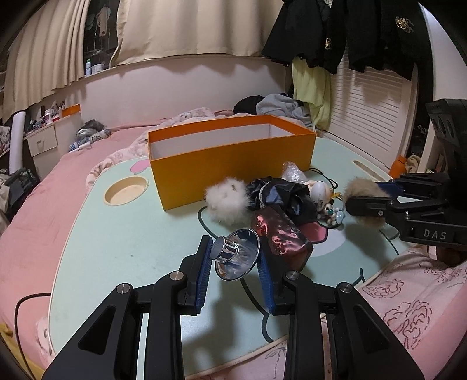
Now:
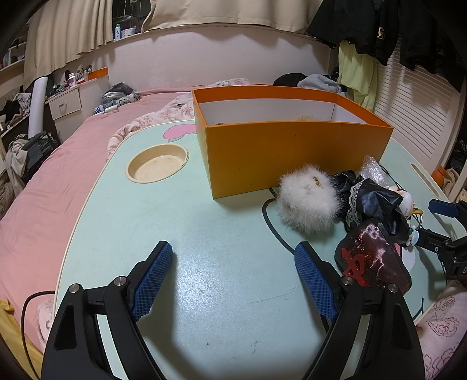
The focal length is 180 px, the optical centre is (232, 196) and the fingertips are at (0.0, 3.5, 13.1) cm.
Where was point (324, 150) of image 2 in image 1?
[251, 163]
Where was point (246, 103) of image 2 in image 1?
[190, 137]
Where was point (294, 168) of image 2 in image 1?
[217, 181]
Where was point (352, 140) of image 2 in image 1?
[276, 151]
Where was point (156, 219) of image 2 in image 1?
[125, 228]
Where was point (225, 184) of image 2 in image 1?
[171, 199]
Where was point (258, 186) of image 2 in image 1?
[196, 198]
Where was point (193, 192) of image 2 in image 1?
[150, 208]
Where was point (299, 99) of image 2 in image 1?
[234, 128]
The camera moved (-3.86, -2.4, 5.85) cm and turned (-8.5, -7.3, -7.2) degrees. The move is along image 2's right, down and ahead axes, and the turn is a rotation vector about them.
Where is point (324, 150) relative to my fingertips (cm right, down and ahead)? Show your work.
In image 1: (251, 163)
Lens distortion: too large to triangulate
Depth by eye ≈ 14.4 cm
Right of the camera ≈ 8.4 cm
Down from the camera ≈ -4.2 cm
From the fingertips = (right, down, depth) − fingertips = (8.4, -4.2, 14.4) − (0.0, 3.5, 13.1) = (8.4, -7.7, 1.3) cm
Is that point where the fingertips would close? no
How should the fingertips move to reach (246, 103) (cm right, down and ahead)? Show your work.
In image 1: (190, 137)
Lens distortion: too large to triangulate
Depth by eye ≈ 21.9 cm
Right of the camera ≈ 1.9 cm
Down from the camera ≈ -12.5 cm
From the fingertips = (right, down, depth) − fingertips = (1.9, -12.5, 21.9) − (0.0, 3.5, 13.1) = (1.9, -16.0, 8.8) cm
Is that point where the fingertips would close? no
